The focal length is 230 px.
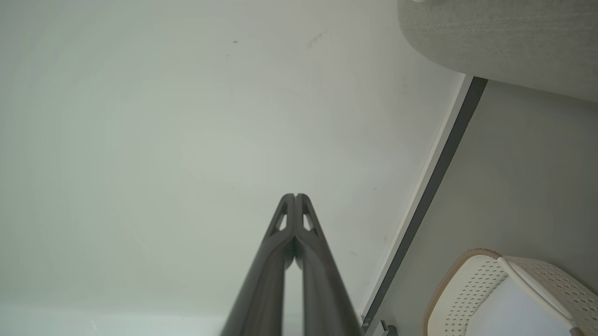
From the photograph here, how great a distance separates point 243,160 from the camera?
61.4 centimetres

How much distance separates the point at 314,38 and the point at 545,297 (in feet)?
1.873

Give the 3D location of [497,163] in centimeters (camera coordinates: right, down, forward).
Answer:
(41.9, -4.8, 47.1)

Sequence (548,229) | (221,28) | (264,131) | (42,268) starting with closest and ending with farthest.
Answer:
1. (548,229)
2. (221,28)
3. (264,131)
4. (42,268)

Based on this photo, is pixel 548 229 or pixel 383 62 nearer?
pixel 548 229

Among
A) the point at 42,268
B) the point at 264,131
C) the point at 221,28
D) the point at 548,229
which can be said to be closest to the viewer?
the point at 548,229

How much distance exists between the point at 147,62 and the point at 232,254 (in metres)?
0.569

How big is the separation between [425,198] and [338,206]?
0.259 metres

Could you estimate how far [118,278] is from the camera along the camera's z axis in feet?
2.501

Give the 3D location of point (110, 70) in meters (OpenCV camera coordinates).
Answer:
(-0.409, -0.253, 0.491)

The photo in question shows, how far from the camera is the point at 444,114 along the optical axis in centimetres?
59.7

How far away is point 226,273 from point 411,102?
0.768 meters

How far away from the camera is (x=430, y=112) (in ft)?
1.944

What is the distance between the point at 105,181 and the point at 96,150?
8.6cm

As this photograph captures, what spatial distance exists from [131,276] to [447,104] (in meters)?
1.089

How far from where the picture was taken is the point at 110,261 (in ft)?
2.381

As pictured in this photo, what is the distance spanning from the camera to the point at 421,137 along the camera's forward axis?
62.3 centimetres

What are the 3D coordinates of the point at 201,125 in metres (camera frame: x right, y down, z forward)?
(-0.235, -0.149, 0.566)

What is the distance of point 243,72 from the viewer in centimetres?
52.1

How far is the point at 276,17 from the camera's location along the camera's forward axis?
18.87 inches

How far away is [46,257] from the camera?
0.696m

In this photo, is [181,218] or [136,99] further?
[181,218]

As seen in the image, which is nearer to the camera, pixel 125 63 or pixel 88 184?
pixel 125 63
